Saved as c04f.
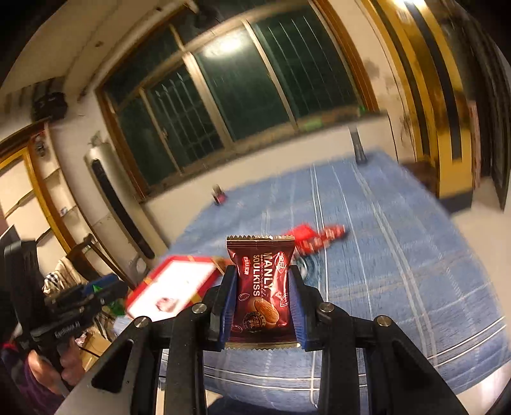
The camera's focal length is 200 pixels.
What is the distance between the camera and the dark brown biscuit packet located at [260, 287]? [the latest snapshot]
~109 mm
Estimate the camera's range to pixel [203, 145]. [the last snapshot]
~1827 mm
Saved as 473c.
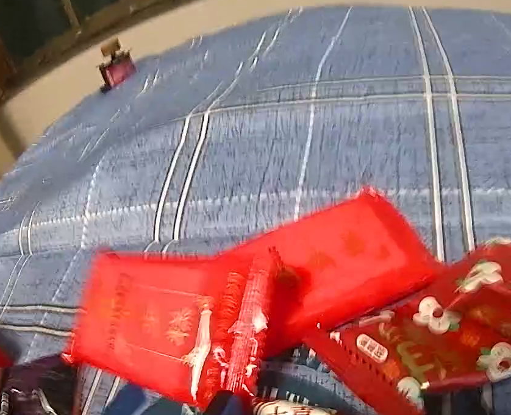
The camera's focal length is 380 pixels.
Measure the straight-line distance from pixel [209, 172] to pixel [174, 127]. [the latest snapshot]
~60 mm
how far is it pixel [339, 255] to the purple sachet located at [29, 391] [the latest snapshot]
~165 mm
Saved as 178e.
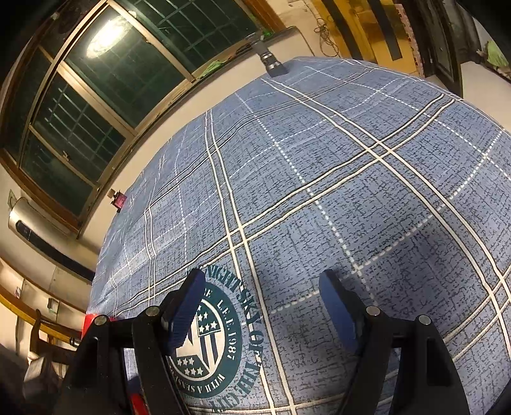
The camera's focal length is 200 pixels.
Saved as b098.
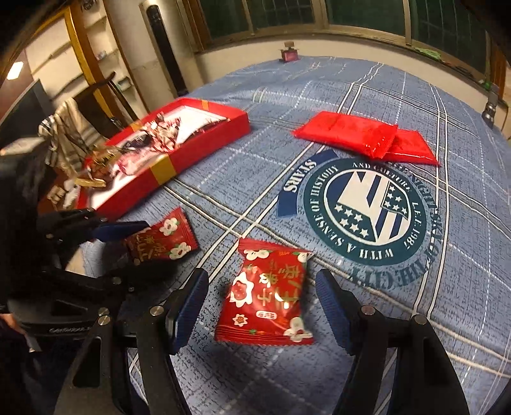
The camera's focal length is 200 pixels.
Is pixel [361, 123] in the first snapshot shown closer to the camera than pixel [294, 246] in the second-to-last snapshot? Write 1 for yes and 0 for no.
0
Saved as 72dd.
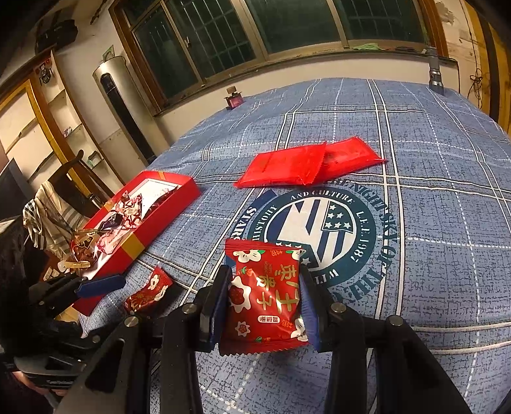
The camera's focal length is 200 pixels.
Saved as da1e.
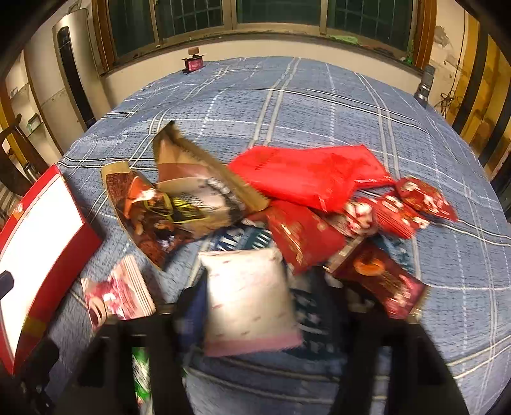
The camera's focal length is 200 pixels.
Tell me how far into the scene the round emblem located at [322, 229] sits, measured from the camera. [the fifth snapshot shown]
~167 mm
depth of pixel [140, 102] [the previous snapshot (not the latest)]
~1648 mm
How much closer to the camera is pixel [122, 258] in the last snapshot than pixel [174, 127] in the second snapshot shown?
134 mm
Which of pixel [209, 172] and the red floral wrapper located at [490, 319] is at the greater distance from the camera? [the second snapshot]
pixel [209, 172]
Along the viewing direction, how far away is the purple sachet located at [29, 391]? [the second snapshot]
~148 mm
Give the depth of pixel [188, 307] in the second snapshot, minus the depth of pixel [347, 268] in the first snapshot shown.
-205 mm
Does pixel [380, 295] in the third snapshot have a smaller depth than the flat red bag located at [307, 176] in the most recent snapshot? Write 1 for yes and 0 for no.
1
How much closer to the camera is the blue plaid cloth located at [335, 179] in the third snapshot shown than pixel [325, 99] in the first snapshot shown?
1202 mm
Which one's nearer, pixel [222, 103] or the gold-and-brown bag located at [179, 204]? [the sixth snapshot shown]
the gold-and-brown bag located at [179, 204]
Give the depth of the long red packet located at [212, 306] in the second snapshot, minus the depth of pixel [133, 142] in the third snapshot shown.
-1023 mm
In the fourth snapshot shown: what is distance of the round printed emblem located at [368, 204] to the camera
~150 mm
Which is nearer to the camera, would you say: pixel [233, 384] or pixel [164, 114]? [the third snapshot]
pixel [233, 384]
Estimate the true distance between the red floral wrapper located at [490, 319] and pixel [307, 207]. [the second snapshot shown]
~106 mm
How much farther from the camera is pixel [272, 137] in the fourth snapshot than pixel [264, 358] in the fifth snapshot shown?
127 mm
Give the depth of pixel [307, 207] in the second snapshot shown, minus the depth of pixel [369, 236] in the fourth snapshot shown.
54 mm
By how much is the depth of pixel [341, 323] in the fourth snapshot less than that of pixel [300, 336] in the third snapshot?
37 mm
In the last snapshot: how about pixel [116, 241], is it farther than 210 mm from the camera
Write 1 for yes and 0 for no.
0
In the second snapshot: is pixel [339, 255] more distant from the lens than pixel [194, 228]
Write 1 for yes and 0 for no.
0
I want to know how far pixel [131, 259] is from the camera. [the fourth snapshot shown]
~134 mm
